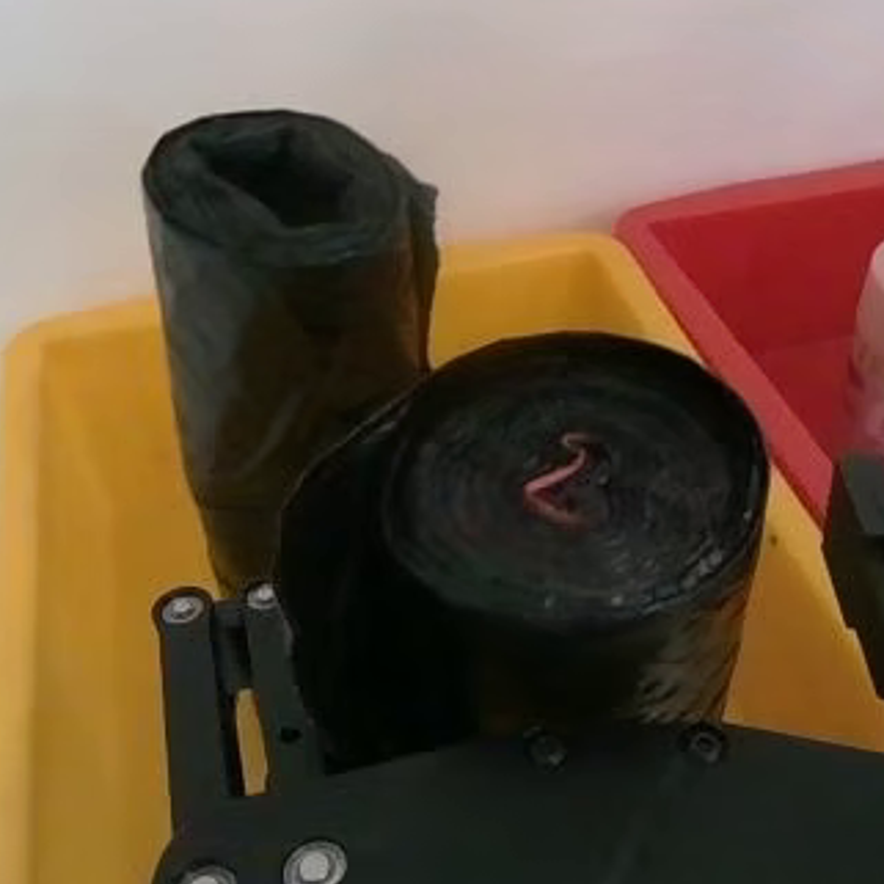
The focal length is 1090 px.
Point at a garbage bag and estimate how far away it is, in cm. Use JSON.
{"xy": [296, 254], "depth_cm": 17.1}
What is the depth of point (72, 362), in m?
0.30
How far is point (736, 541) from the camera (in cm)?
11.9
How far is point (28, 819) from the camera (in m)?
0.19
